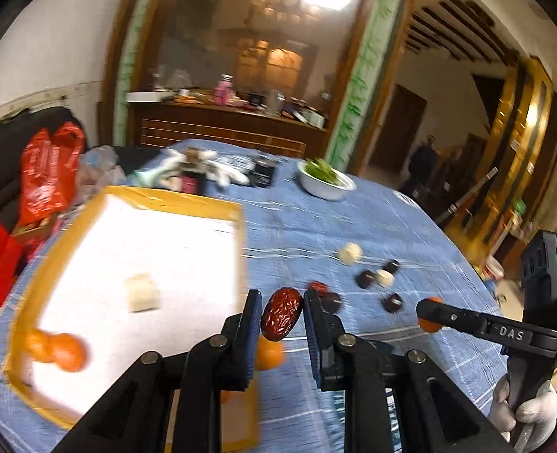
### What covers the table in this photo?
The table is covered with a blue patterned cloth.

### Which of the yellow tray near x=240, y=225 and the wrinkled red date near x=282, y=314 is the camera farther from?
The yellow tray.

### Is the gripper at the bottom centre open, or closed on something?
Closed on something

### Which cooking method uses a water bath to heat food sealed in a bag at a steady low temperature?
Sous vide

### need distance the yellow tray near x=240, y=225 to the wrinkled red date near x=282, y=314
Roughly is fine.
21 centimeters.

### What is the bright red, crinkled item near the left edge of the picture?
A red plastic bag

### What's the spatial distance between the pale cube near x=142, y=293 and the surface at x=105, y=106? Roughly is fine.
155 centimeters.

